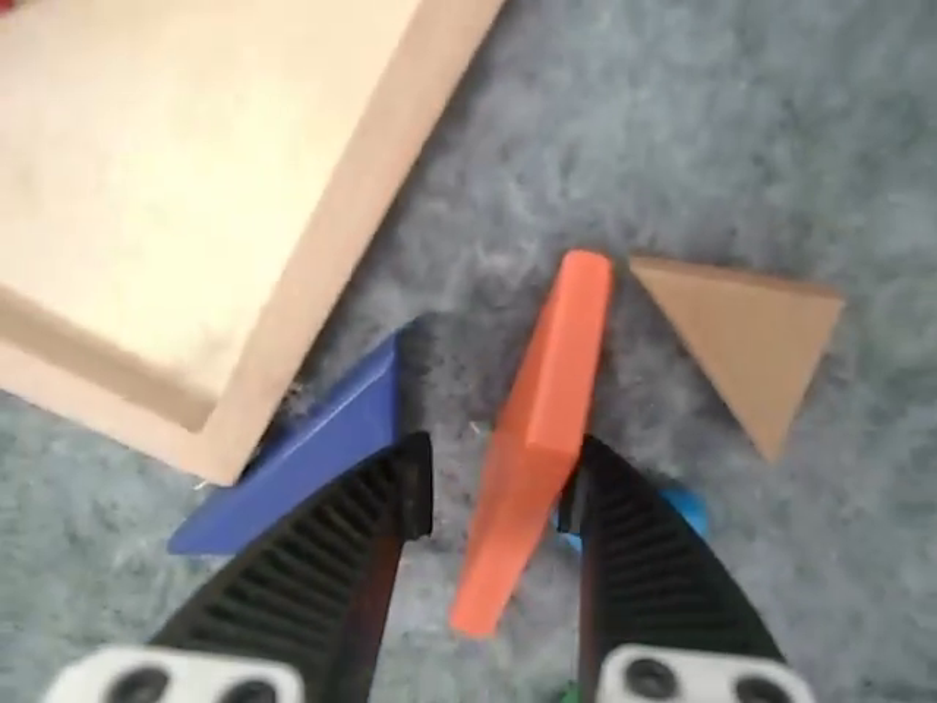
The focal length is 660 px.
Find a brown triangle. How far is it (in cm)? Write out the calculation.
Position in the image: (747, 337)
Endpoints: (696, 362), (809, 283)
Size in pixels = √((809 - 696)² + (362 - 283)²) = 138 px
Real size ≈ 2.3 cm
Depth = focal length × real size / size in pixels = 660 × 2.3 / 138 = 11.0 cm
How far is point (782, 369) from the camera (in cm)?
11.4
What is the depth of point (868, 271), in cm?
11.6
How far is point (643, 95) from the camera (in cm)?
10.4
